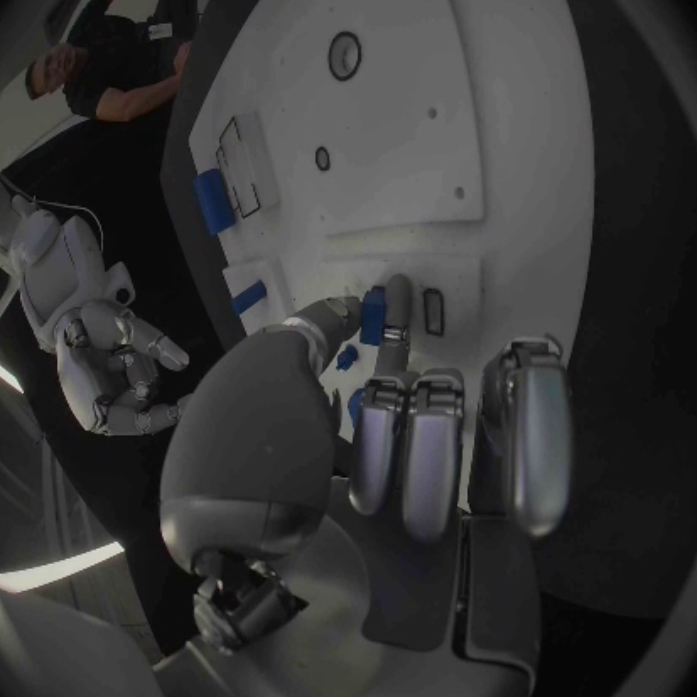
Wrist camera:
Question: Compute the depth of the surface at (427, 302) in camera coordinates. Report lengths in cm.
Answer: about 12.4 cm

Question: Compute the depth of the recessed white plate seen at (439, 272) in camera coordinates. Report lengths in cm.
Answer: about 11.1 cm

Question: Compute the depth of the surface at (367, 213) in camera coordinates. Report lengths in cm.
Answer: about 12.2 cm

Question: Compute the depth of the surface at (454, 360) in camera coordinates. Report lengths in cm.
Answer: about 12.9 cm

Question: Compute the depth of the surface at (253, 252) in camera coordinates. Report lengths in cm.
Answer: about 24.3 cm

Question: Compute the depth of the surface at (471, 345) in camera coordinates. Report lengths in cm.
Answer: about 11.7 cm

